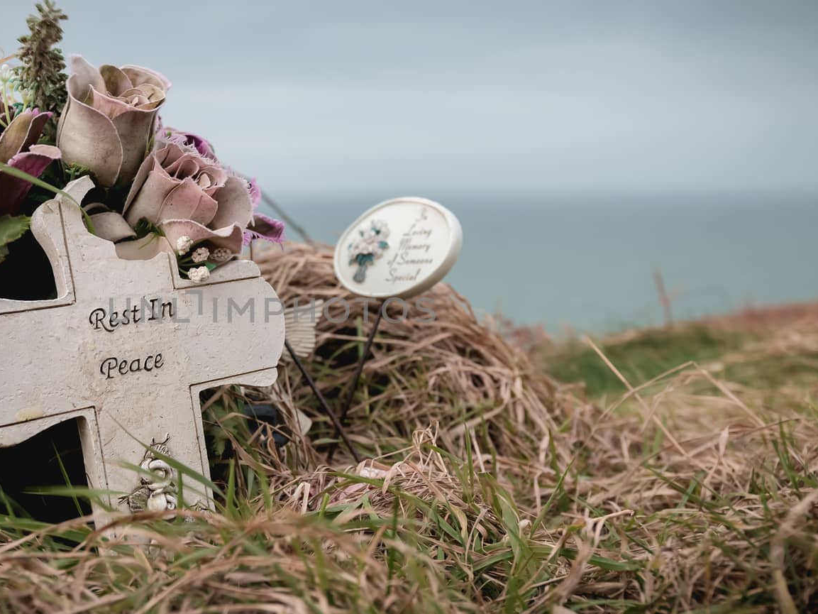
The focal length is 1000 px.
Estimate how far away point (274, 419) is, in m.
0.69
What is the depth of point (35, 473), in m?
0.59
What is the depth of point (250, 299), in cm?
59.9
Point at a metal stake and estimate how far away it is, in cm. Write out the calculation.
Position in the image: (322, 403)
Endpoints: (286, 339), (358, 462)
Size in the image = √((358 − 286)² + (462 − 339)²) = 143 px
Actual size ≈ 9.8 cm
Depth = focal length × actual size ÷ size in the image = 1000 × 9.8 ÷ 143 = 68.5 cm
